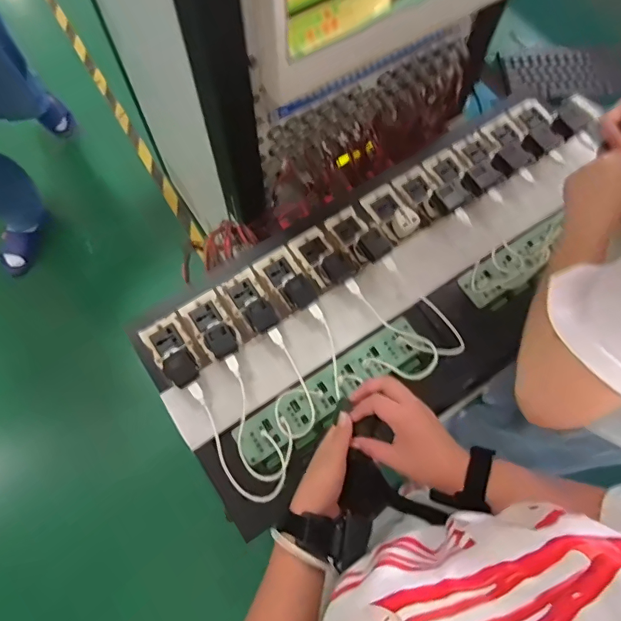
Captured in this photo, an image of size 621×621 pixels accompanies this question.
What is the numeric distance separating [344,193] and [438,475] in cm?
56.0

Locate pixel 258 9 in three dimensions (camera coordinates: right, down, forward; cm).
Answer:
(-6.3, -36.4, 55.3)

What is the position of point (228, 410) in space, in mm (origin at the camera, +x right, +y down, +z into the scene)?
(-121, 148, 675)

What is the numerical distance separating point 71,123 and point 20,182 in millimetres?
402

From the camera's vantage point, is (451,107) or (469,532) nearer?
(469,532)

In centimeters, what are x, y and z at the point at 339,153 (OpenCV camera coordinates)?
(5.4, -29.5, 86.2)

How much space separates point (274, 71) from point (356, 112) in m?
0.247

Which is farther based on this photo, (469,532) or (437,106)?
(437,106)

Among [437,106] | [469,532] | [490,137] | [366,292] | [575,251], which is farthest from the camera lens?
[437,106]

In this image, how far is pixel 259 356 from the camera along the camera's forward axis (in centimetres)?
69.0

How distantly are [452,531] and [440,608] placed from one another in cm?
10.9

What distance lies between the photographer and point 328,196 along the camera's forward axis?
0.873m

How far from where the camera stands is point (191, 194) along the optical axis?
137.3 cm

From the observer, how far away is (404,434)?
0.472 meters

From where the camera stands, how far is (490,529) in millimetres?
345

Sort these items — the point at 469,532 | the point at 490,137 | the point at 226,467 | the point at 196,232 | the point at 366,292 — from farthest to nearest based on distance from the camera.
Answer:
the point at 196,232, the point at 490,137, the point at 366,292, the point at 226,467, the point at 469,532

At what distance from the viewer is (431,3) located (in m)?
0.732

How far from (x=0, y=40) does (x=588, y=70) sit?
53.57 inches

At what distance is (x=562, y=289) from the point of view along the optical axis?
384mm

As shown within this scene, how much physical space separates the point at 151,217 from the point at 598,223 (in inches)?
56.70

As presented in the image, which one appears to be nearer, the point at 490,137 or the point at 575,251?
the point at 575,251

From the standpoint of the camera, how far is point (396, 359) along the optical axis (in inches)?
28.19

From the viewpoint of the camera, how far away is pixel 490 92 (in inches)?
39.11
